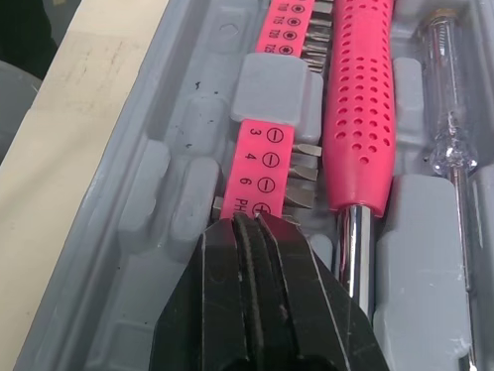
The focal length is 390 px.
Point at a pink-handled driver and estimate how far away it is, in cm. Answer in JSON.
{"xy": [354, 86], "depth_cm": 11.7}
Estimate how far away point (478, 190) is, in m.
0.102
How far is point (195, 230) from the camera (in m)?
0.101
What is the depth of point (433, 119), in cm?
12.0
